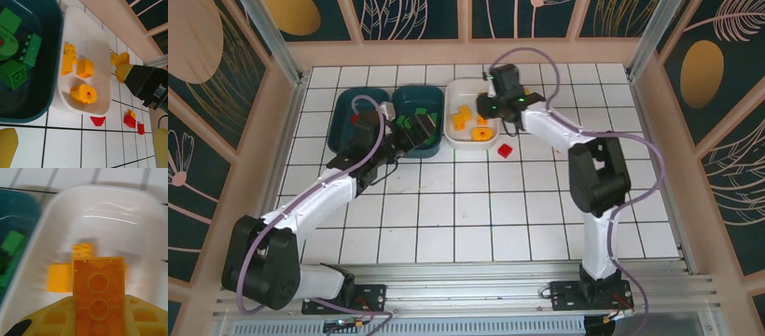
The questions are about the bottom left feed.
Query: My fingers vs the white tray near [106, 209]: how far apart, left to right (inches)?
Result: Right 0.6 in.
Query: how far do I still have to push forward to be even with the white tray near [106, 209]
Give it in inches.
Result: 6.4 in.
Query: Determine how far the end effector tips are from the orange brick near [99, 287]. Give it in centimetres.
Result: 2.0 cm.
